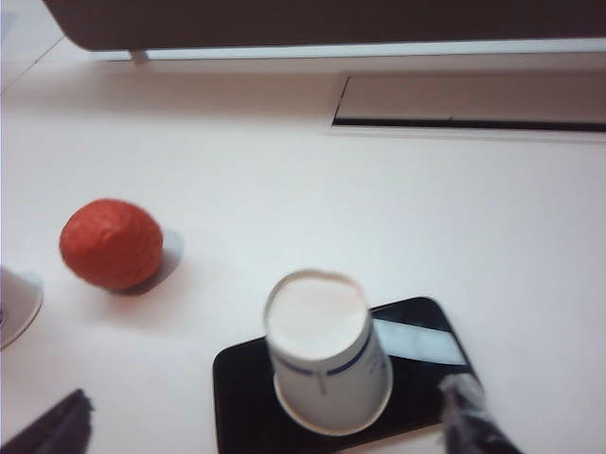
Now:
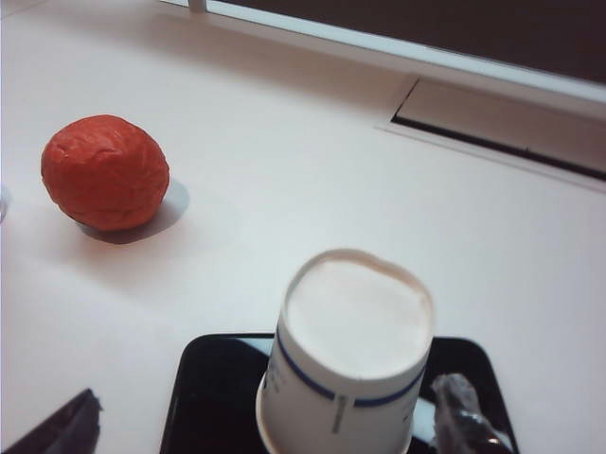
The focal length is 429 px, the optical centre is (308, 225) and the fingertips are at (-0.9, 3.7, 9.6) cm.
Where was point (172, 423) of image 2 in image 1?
[220, 416]
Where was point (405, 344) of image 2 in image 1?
[349, 326]
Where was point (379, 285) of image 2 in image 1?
[327, 290]
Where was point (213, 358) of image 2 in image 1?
[236, 363]
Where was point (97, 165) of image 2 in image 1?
[104, 243]
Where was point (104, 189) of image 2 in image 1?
[116, 260]
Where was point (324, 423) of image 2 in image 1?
[314, 390]
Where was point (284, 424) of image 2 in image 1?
[293, 396]
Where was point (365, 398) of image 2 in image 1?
[332, 369]
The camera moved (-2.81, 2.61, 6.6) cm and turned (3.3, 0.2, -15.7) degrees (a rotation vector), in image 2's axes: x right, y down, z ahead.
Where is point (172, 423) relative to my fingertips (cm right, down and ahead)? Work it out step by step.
Match in image 1: (220, 416)
Lens distortion: small
Without the rotation = (220, 416) rotated by (-3.3, -0.2, 15.7) degrees = (163, 414)
Disparity in x = 163 − 172 = -9 px, too small to triangulate
Depth by eye ≈ 20.3 cm
Right of the camera = (x − centre x) × depth / focal length = (172 − 308) × 20.3 / 429 = -6.4 cm
Down from the camera = (y − centre y) × depth / focal length = (423 − 225) × 20.3 / 429 = 9.4 cm
From the fingertips = (right, down, depth) − fingertips = (-6.4, 9.4, 20.3) − (-0.9, 3.7, 9.6) = (-5.5, 5.7, 10.7) cm
If I closed now, would that point be between the fingertips? no
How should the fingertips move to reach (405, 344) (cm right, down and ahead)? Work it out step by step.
Match in image 1: (349, 326)
Lens distortion: small
Without the rotation = (349, 326) rotated by (-3.3, -0.2, 15.7) degrees = (315, 359)
Disparity in x = 315 − 405 = -90 px
Pixels from centre = 315 − 308 = 7 px
Depth = (focal length × move right − pixels from centre × move ahead) / disparity = (429 × (-2.81) − 7 × 6.6) / (-90) = (-1205.49 − 46.2) / (-90) = -1251.69 / (-90) = 13.9 cm
Right of the camera = (x − centre x) × depth / focal length = (405 − 308) × 13.9 / 429 = 3.1 cm
Down from the camera = (y − centre y) × depth / focal length = (344 − 225) × 13.9 / 429 = 3.9 cm
From the fingertips = (right, down, depth) − fingertips = (3.1, 3.9, 13.9) − (-0.9, 3.7, 9.6) = (4.0, 0.2, 4.3) cm
If I closed now, would that point be between the fingertips? no
